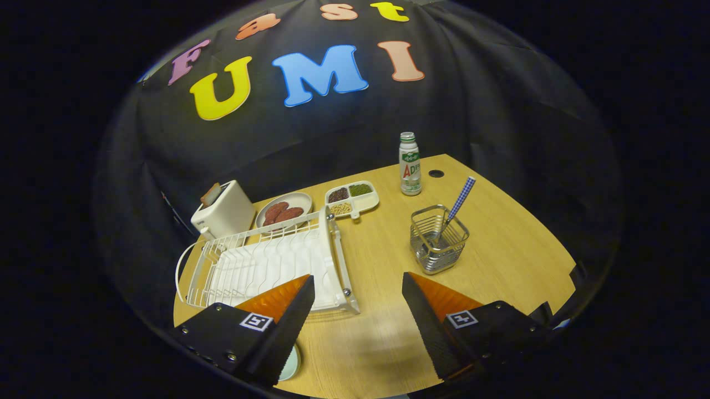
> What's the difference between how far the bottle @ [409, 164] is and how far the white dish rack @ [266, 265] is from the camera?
8.3 centimeters.
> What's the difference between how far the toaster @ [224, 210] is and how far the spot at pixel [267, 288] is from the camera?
10.5 centimeters.
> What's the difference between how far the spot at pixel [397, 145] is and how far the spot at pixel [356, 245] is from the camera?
40.1 centimeters.
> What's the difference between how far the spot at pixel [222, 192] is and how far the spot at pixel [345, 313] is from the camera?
20.9 centimeters.
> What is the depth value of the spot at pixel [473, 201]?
43.0 centimeters.
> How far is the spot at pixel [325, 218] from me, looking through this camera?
29.9 centimeters.
